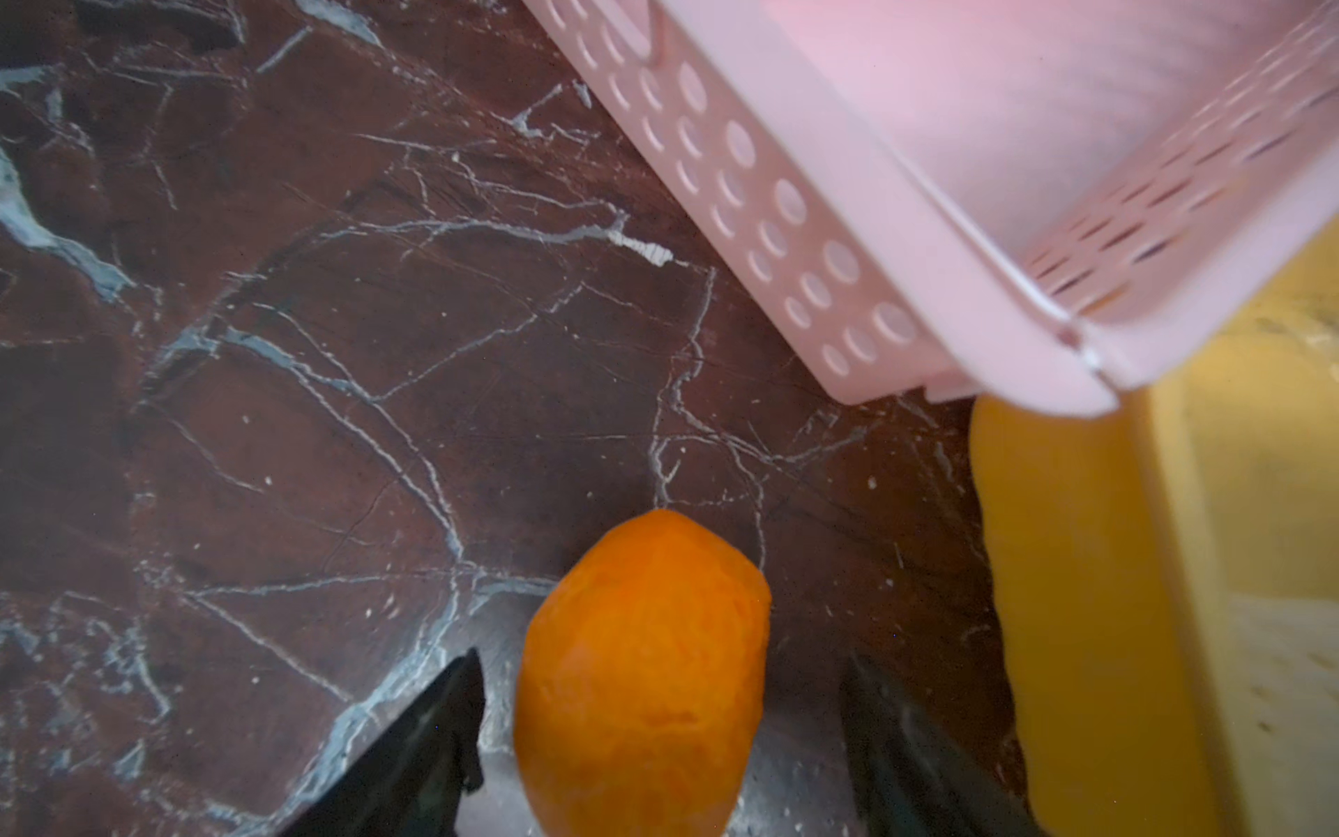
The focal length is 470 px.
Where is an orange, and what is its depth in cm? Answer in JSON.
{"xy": [639, 681], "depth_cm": 7.5}
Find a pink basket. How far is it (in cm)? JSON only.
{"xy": [997, 196], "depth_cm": 15.2}
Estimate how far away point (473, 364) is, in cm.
14.0
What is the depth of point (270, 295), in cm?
14.1
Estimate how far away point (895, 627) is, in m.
0.134
